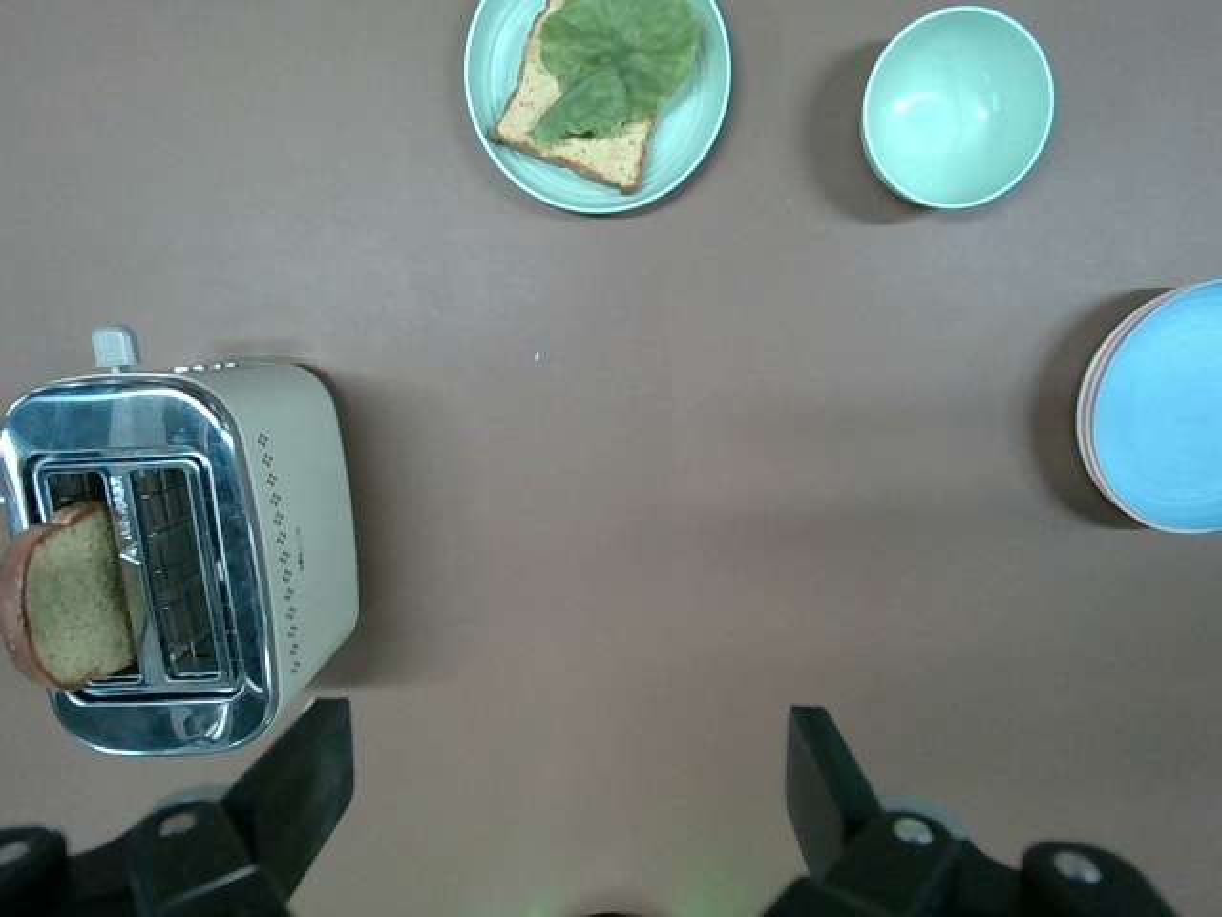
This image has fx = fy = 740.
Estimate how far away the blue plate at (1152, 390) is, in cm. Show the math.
Real size ≈ 17.4 cm
Edge pixels: (1150, 304), (1150, 524)
Apparent size = 524 − 304 = 220 px
Depth = focal length × real size / apparent size = 740 × 17.4 / 220 = 58.5 cm
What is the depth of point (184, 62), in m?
0.57
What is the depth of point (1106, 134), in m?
0.57
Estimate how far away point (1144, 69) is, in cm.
56.5
